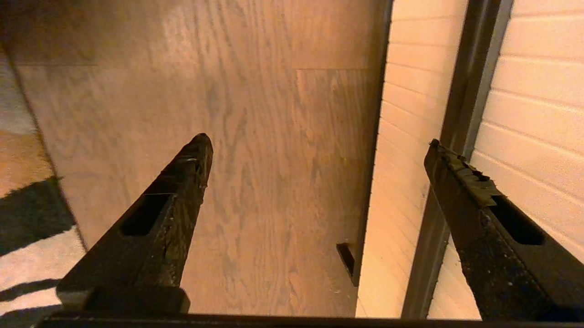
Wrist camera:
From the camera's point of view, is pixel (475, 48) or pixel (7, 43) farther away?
pixel (7, 43)

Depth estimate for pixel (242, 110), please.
43.8 cm

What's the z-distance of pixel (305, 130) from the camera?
46.9 cm

